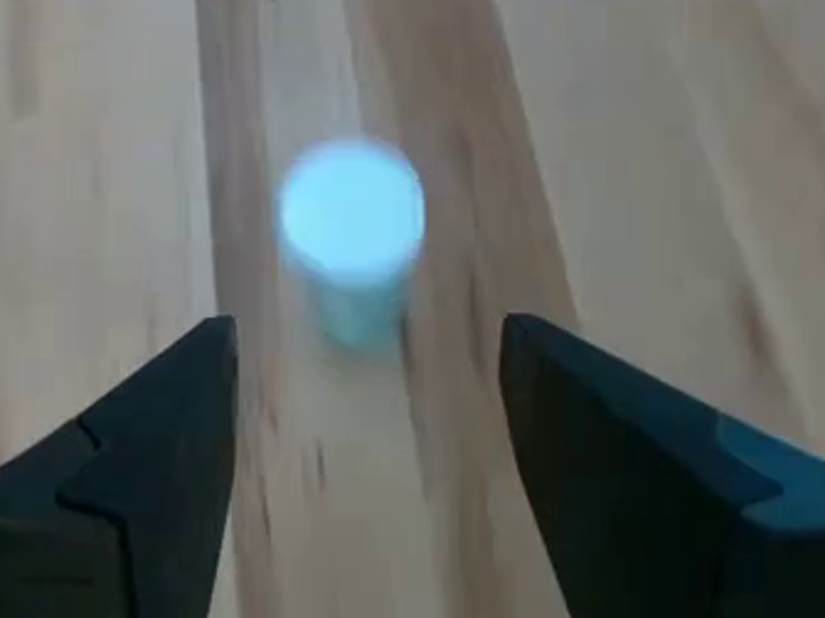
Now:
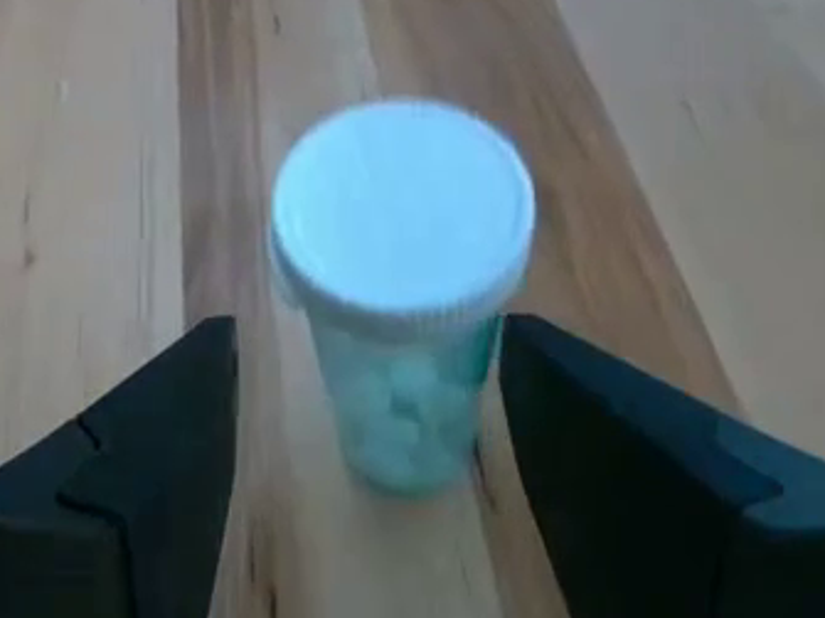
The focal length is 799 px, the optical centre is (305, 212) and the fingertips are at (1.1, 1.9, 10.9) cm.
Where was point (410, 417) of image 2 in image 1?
[359, 312]
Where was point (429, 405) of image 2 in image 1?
[370, 305]
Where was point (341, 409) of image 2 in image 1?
[318, 308]
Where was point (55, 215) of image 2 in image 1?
[115, 158]
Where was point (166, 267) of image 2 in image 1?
[198, 211]
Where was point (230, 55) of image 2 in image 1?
[238, 22]
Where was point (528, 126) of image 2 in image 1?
[458, 87]
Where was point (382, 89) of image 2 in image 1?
[353, 62]
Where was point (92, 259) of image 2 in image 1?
[145, 201]
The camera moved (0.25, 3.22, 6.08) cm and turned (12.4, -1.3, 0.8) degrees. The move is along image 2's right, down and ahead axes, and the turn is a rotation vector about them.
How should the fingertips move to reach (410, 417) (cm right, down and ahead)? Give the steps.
Match in image 1: (359, 312)
Lens distortion: small
Without the rotation = (359, 312) rotated by (-12.4, 1.3, -0.8) degrees = (383, 495)
Disparity in y = 495 - 417 = 78 px
Pixels from centre = 495 - 212 = 283 px
Depth = (focal length * move down - pixels from centre * move ahead) / disparity = (799 * 3.22 - 283 * 6.08) / 78 = (2572.78 - 1720.64) / 78 = 852.14 / 78 = 10.9 cm
Right of the camera = (x - centre x) * depth / focal length = (410 - 305) * 10.9 / 799 = 1.4 cm
Down from the camera = (y - centre y) * depth / focal length = (417 - 212) * 10.9 / 799 = 2.8 cm
Offset = (right, down, depth) - fingertips = (1.4, 2.8, 10.9) - (1.1, 1.9, 10.9) = (0.3, 0.9, 0.0) cm
Between the fingers? yes
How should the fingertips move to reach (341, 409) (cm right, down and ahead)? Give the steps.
Match in image 1: (318, 308)
Lens distortion: small
Without the rotation = (318, 308) rotated by (-12.4, 1.3, -0.8) degrees = (340, 491)
Disparity in y = 491 - 409 = 82 px
Pixels from centre = 491 - 212 = 279 px
Depth = (focal length * move down - pixels from centre * move ahead) / disparity = (799 * 3.22 - 279 * 6.08) / 82 = (2572.78 - 1696.32) / 82 = 876.46 / 82 = 10.7 cm
Right of the camera = (x - centre x) * depth / focal length = (341 - 305) * 10.7 / 799 = 0.5 cm
Down from the camera = (y - centre y) * depth / focal length = (409 - 212) * 10.7 / 799 = 2.6 cm
Offset = (right, down, depth) - fingertips = (0.5, 2.6, 10.7) - (1.1, 1.9, 10.9) = (-0.6, 0.7, -0.2) cm
Between the fingers? yes
